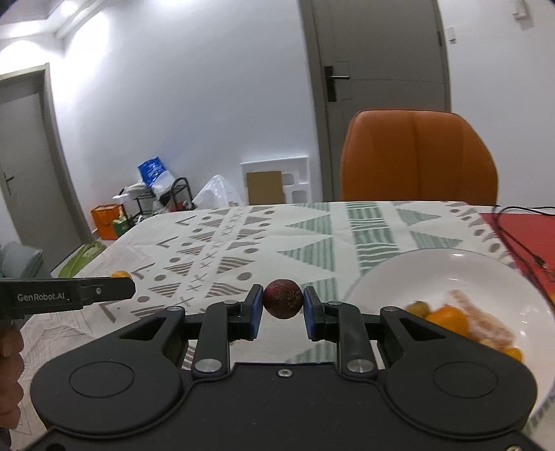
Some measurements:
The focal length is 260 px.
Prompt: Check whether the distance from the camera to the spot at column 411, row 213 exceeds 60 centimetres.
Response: No

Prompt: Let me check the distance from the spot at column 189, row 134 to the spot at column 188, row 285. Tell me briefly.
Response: Around 168.7 centimetres, point to point.

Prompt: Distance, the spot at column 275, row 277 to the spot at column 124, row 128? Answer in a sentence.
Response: They're about 217.1 centimetres apart.

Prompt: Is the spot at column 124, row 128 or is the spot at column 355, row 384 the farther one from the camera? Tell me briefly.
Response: Farther: the spot at column 124, row 128

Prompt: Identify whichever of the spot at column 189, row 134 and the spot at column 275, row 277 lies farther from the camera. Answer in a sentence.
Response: My answer is the spot at column 189, row 134.

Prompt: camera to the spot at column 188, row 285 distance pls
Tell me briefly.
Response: Looks like 30.5 centimetres.

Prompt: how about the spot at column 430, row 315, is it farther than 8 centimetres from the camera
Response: Yes

